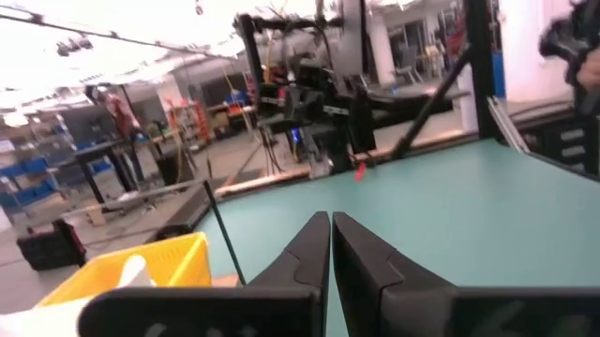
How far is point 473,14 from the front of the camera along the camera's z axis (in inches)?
24.48

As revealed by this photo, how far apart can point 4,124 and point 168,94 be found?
72.43 inches

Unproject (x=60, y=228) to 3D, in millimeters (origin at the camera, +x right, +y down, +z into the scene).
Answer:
(-2208, 526, 2736)

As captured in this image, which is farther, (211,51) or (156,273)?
(211,51)

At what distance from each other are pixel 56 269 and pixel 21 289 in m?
0.240

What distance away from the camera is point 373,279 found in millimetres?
62

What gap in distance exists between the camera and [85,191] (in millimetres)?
3793

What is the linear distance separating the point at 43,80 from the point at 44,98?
20.6 centimetres

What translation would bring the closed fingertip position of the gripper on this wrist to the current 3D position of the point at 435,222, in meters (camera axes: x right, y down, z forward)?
(0.171, 0.051, 0.303)

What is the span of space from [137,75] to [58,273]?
2.461m

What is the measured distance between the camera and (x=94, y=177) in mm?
3561

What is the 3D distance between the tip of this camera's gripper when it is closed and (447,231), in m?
0.335

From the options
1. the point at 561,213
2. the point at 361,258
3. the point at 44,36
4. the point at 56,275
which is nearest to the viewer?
the point at 361,258

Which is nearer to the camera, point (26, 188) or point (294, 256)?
point (294, 256)

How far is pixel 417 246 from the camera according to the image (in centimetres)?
37.6

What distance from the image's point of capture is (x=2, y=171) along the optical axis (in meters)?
3.525

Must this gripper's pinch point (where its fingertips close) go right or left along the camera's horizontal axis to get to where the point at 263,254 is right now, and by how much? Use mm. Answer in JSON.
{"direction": "left", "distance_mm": 67}

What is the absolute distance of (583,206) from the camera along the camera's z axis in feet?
1.195

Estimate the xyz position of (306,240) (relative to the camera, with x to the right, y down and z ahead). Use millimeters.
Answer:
(1, 18, 80)

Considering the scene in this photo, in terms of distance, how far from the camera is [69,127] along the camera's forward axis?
3598mm

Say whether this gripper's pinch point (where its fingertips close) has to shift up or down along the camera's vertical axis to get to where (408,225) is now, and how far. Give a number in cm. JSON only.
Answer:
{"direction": "down", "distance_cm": 5.6}

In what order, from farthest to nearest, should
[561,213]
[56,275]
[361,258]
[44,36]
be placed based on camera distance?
[44,36] > [56,275] > [561,213] > [361,258]

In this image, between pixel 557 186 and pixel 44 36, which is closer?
pixel 557 186

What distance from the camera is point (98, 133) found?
3694 millimetres

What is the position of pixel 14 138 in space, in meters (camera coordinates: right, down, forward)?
(-3.388, -0.392, 3.533)

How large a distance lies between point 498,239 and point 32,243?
364.1 centimetres

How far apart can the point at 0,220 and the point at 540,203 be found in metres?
4.997
